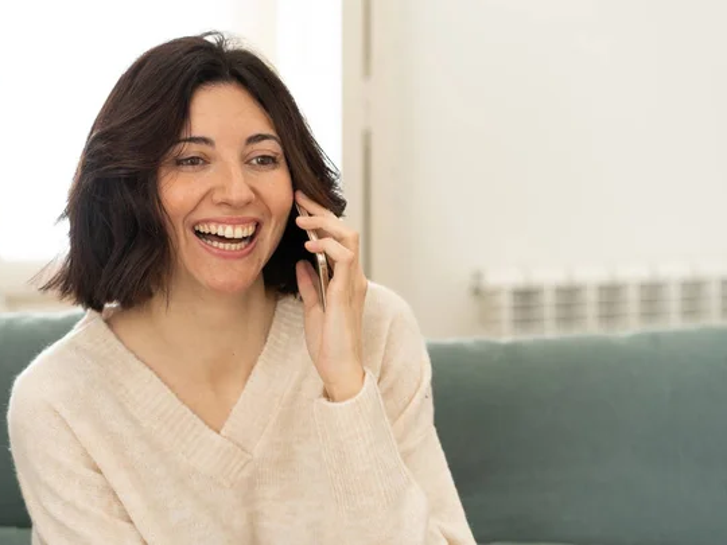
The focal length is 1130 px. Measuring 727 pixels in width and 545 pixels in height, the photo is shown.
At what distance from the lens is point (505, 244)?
3058 mm

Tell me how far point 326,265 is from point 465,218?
5.00 ft

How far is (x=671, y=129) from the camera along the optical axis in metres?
3.08

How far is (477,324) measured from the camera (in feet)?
10.1

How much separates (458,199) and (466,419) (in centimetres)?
122

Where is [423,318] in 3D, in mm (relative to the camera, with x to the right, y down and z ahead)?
(162, 124, 3051)

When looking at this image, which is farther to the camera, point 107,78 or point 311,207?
point 107,78

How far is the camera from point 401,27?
2953mm

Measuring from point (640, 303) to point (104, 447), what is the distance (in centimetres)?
193

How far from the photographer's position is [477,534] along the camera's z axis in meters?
1.90

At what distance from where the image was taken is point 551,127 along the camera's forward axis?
303 centimetres

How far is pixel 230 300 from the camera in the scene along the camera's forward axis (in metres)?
1.63

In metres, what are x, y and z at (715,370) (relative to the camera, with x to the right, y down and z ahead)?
(0.59, 0.16, 1.89)

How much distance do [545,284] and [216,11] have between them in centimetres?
113

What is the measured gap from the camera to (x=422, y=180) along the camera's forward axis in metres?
3.01

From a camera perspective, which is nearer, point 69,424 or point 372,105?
point 69,424

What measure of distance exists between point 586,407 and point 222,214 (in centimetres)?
76

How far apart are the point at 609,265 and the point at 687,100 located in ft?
1.64

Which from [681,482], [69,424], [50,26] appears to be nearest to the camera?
[69,424]

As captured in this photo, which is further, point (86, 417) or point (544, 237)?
point (544, 237)

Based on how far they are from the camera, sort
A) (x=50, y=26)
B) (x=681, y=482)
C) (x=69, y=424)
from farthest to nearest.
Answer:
(x=50, y=26) > (x=681, y=482) > (x=69, y=424)

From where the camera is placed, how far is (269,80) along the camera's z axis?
5.09 feet

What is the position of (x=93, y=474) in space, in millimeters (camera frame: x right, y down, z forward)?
(-360, 269, 1495)
